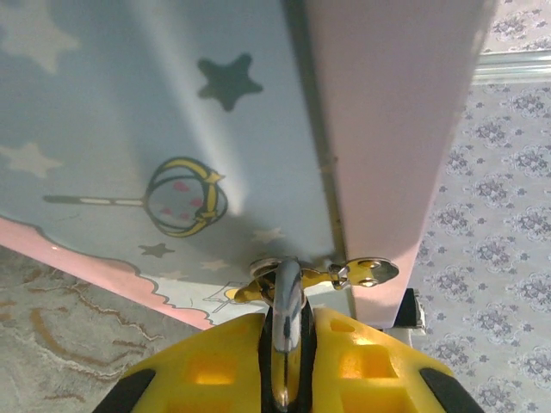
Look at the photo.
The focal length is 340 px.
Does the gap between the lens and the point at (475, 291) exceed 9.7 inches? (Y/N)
Y
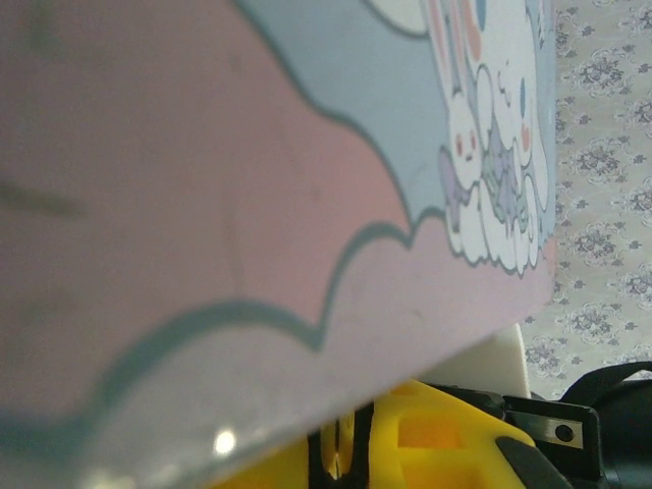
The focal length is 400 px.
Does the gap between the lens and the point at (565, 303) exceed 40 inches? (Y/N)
N
